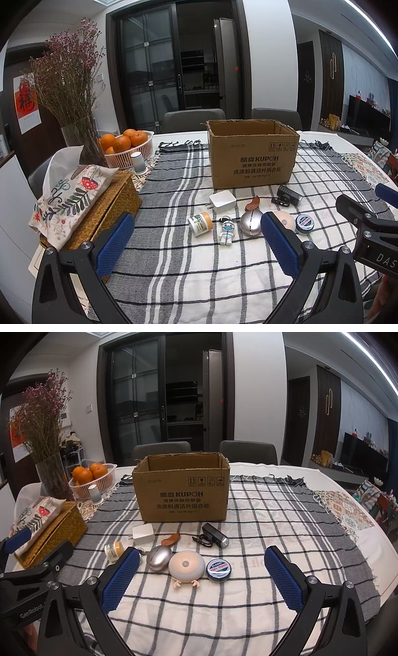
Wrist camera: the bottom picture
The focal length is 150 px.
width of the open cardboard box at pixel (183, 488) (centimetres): 22.8
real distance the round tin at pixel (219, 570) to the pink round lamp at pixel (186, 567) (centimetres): 6.1
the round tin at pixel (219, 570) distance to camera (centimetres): 27.0
